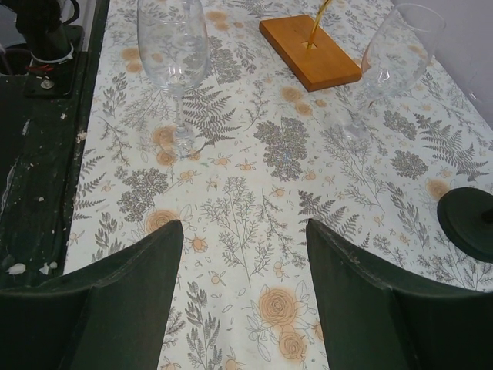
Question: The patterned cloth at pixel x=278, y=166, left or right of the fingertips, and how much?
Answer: right 4.7 cm

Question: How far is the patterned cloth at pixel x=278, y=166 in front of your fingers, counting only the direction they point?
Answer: 23.5 cm

